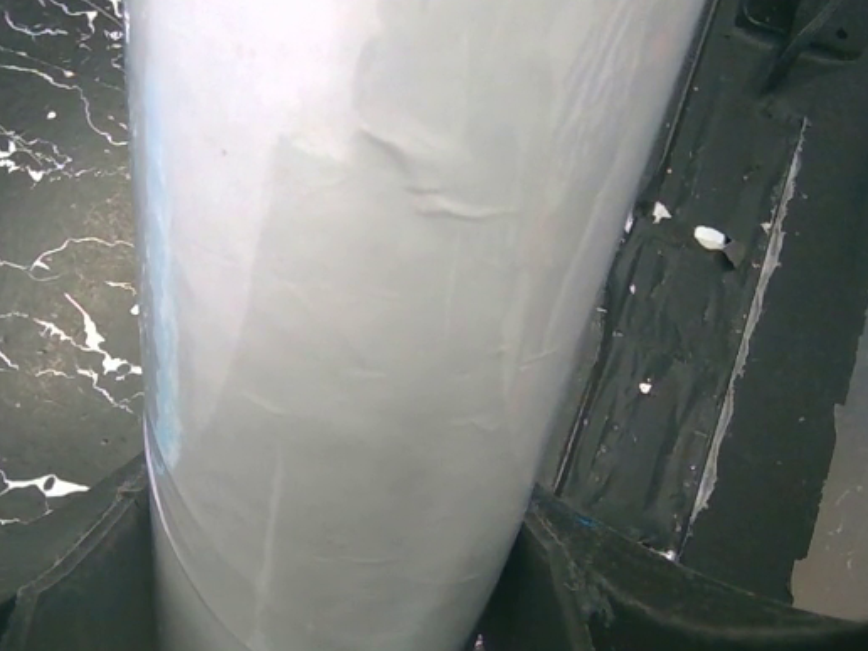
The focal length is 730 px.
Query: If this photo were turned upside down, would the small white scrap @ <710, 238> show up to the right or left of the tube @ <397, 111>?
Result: left
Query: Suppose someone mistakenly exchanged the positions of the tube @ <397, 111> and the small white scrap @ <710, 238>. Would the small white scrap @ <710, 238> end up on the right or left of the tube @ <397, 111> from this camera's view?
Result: left
